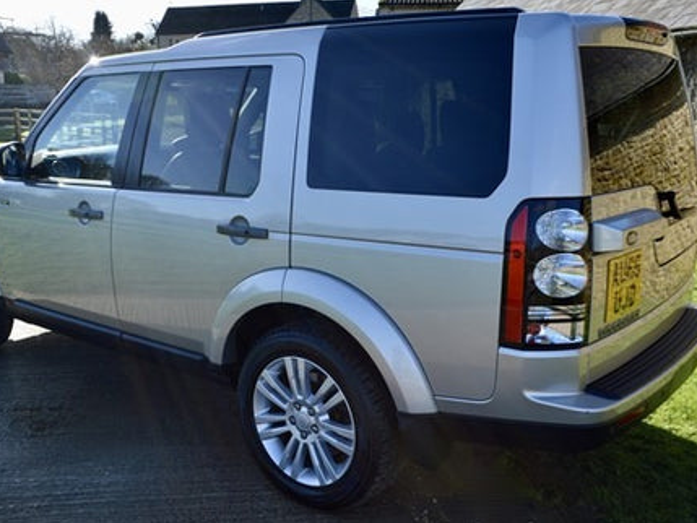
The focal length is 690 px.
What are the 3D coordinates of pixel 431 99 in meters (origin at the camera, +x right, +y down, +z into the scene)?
(0.32, -0.62, 2.70)

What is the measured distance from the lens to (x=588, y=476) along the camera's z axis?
11.4ft

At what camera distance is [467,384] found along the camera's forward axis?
264cm

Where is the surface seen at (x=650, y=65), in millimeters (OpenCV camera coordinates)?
(1273, -828, 3033)

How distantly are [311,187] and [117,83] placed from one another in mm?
1633

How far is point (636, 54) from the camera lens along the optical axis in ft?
9.51

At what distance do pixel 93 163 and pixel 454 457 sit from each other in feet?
8.38

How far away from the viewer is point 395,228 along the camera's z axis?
8.75ft

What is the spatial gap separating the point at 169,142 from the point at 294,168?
0.93m

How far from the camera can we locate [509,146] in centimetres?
247

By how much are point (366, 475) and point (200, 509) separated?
0.82 m

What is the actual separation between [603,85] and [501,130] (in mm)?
455

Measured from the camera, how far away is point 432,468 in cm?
288

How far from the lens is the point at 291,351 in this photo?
3.04 metres

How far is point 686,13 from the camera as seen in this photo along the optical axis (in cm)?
896

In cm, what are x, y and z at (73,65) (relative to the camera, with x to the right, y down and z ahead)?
(-2086, -1488, 5140)

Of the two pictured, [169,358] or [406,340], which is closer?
[406,340]

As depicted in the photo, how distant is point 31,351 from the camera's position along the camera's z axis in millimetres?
5063

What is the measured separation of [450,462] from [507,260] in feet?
5.10

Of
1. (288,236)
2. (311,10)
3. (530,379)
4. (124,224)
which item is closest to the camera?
(530,379)

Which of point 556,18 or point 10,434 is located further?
point 10,434

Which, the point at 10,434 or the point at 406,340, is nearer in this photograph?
the point at 406,340

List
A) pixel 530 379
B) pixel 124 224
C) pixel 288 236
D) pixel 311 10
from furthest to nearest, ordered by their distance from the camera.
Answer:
1. pixel 311 10
2. pixel 124 224
3. pixel 288 236
4. pixel 530 379
